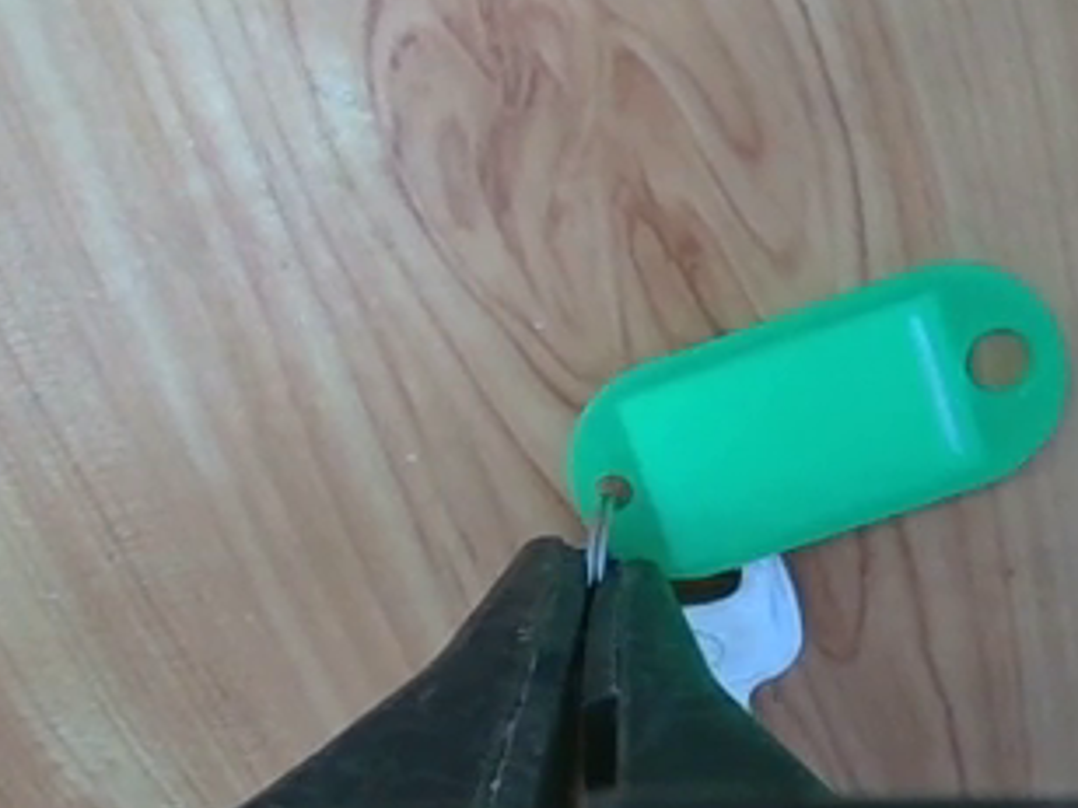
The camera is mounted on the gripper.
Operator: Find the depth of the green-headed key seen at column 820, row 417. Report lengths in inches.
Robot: 6 inches
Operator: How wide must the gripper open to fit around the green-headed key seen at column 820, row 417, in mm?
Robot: 22 millimetres
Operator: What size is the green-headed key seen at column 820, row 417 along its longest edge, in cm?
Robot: 5 centimetres
